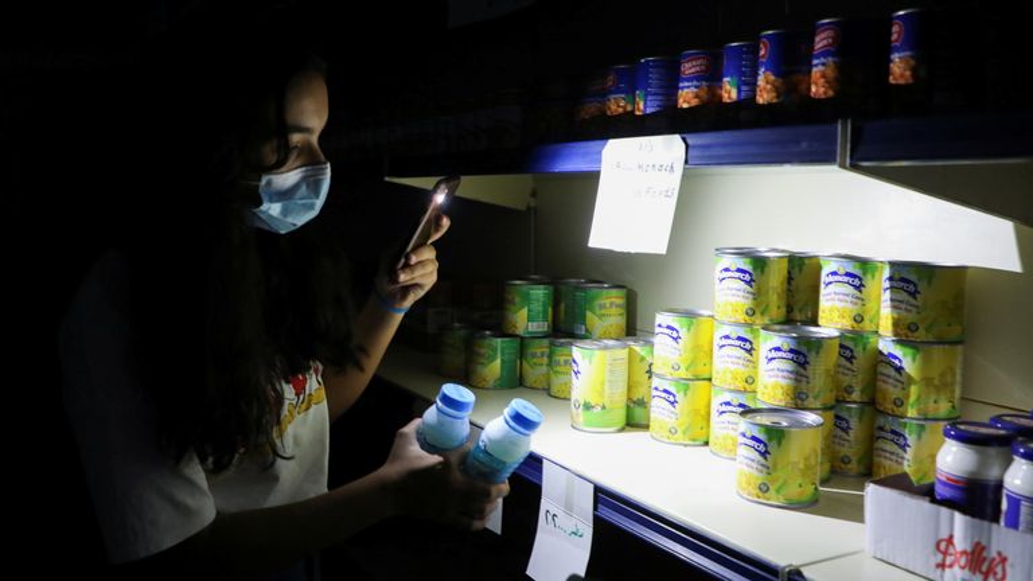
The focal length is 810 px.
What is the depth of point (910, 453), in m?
1.216
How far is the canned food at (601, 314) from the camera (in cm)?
187.0
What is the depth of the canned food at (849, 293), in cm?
130.0
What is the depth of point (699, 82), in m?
1.261
